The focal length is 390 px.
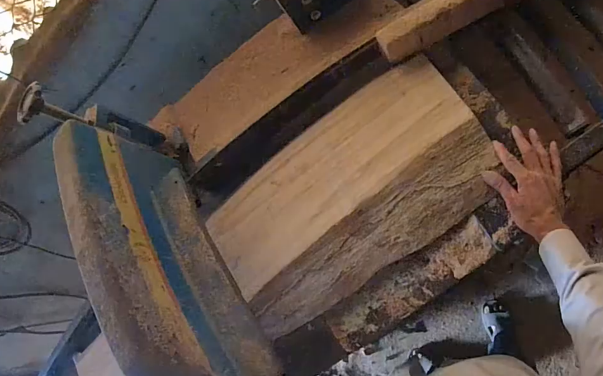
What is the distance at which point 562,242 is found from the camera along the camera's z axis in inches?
17.18

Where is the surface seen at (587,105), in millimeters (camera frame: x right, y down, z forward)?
(486, -172, 543)

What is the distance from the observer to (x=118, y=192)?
22.36 inches

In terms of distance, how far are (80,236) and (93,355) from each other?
0.55 meters

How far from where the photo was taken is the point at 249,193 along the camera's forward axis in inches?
27.80

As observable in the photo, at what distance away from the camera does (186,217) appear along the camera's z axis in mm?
602

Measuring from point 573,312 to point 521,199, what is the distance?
188 mm

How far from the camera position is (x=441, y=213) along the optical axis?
575mm

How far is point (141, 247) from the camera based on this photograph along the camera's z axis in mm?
526

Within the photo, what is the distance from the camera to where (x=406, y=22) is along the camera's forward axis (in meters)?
0.59

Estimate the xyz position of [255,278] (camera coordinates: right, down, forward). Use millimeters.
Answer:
(-82, 152, 660)

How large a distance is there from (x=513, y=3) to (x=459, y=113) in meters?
0.33

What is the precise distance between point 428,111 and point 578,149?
0.27 meters

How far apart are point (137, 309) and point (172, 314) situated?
0.209 feet

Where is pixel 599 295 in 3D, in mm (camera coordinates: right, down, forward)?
(365, 123, 362)

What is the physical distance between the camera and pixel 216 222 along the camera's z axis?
722 mm

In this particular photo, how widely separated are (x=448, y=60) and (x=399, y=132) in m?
0.19

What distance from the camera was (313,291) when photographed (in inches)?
24.81
